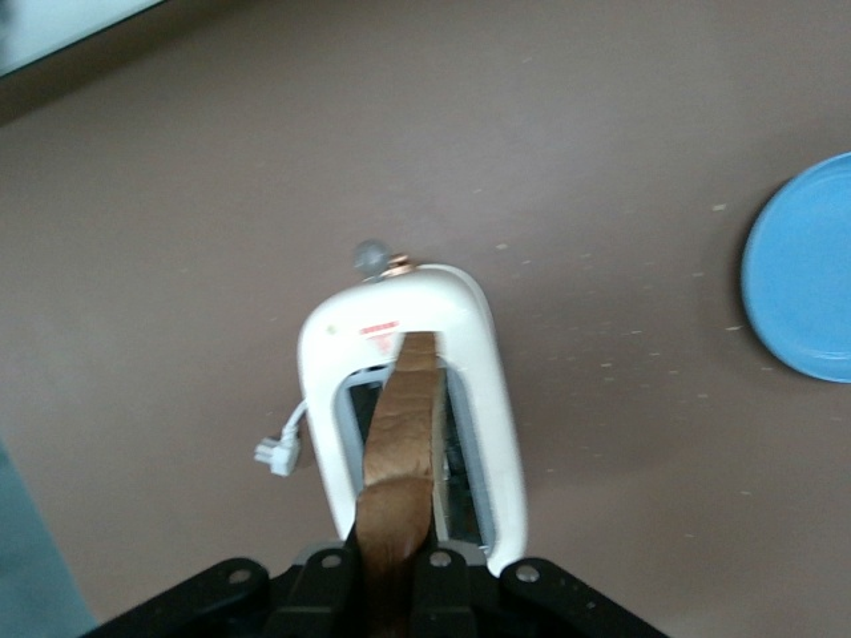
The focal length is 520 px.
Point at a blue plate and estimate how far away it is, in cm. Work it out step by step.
Position in the image: (795, 266)
Edges: (796, 178), (796, 368)
Size in the image = 368 - 178 = 190 px
True size ≈ 16.4 cm
Depth = focal length · true size / size in the image = 520 · 16.4 / 190 = 44.9 cm
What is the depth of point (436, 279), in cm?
33.3
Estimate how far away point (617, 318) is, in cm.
47.4
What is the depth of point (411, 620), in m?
0.089
